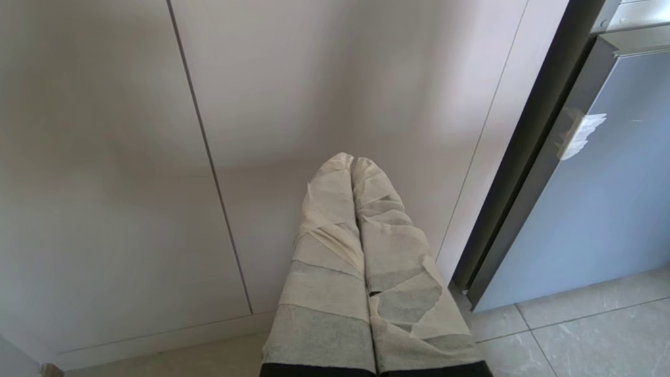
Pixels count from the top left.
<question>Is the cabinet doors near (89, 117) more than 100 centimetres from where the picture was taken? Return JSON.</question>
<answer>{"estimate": false}</answer>
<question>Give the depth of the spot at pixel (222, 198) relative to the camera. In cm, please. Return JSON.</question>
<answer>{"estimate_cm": 70.5}</answer>
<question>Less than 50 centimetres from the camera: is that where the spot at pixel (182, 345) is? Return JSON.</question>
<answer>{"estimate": false}</answer>
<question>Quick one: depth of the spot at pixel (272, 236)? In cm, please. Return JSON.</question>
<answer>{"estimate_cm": 82.1}</answer>
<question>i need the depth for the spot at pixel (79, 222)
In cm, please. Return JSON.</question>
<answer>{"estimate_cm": 65.2}</answer>
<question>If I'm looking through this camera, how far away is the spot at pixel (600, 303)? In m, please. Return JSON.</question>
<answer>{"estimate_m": 1.217}</answer>
